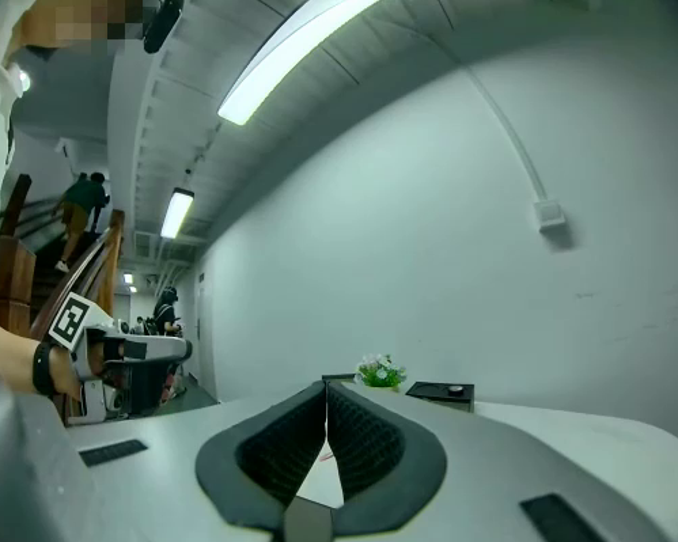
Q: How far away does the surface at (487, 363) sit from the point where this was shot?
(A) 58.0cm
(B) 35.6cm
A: A
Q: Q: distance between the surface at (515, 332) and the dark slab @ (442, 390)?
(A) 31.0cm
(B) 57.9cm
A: A
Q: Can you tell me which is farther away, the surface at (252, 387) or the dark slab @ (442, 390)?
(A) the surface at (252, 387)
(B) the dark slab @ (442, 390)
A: A
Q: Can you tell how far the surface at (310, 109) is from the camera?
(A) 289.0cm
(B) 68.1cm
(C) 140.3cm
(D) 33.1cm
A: C
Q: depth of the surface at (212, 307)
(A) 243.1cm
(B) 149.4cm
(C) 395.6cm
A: A
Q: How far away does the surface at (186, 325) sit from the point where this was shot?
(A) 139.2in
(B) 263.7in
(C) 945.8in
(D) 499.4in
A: A
